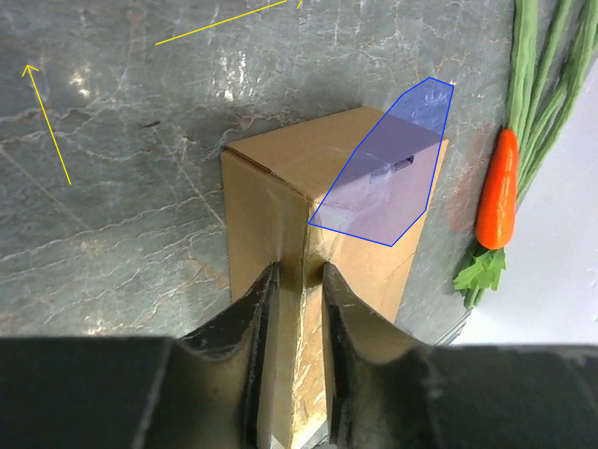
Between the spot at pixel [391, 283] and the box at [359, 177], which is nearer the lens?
The box at [359, 177]
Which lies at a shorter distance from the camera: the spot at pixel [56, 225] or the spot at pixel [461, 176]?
The spot at pixel [56, 225]
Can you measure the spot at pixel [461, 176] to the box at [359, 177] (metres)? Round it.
0.26 m
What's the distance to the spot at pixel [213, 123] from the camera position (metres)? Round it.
0.14 m
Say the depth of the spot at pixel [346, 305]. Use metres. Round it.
0.10 m
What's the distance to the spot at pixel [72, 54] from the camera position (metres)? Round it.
0.10 m
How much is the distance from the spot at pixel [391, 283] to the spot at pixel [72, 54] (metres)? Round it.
0.17 m
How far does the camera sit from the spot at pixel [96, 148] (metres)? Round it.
0.11 m
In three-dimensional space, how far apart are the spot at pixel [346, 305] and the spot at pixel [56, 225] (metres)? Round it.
0.09 m
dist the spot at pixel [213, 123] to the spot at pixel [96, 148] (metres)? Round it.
0.04 m
